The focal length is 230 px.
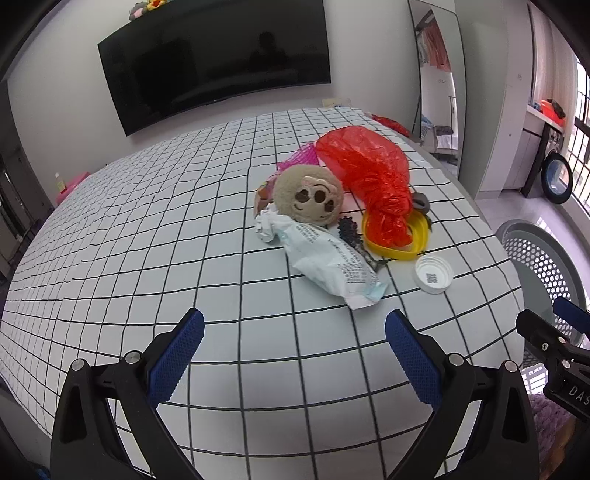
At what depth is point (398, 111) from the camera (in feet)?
4.160

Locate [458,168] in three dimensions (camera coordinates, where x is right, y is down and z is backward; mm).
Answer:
(1287, -620, -1365)

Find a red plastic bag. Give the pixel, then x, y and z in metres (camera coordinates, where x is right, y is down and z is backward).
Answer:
(372, 173), at (0.079, -0.075, -0.214)

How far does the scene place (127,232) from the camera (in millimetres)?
298

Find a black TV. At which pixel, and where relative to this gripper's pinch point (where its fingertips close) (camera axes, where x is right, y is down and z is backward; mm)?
[217,63], offset (-451, -1096, -796)

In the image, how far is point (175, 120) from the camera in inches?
46.58

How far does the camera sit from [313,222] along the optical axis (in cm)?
23.2

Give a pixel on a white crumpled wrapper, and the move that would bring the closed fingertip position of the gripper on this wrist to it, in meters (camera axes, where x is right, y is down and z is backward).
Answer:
(328, 258), offset (0.025, -0.026, -0.041)

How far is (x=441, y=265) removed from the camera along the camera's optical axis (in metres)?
0.193

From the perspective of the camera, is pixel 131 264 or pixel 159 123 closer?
pixel 131 264

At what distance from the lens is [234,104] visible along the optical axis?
1.187 m

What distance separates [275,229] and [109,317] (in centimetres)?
23.0

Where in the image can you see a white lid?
(433, 274)

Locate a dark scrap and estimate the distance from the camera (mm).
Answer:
(350,232), 222 mm

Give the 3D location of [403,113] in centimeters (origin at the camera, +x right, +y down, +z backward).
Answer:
(77.1, -95.5, -127.3)

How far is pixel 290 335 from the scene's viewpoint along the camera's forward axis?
0.173 meters

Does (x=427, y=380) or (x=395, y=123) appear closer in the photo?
(x=427, y=380)

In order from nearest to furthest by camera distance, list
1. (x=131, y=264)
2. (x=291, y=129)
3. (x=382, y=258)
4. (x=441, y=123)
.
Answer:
(x=382, y=258)
(x=131, y=264)
(x=291, y=129)
(x=441, y=123)

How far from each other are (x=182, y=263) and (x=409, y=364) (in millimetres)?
243

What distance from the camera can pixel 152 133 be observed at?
3.970 ft

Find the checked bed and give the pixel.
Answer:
(147, 239)

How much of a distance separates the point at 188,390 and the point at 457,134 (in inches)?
75.71

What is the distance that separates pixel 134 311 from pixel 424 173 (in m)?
0.445
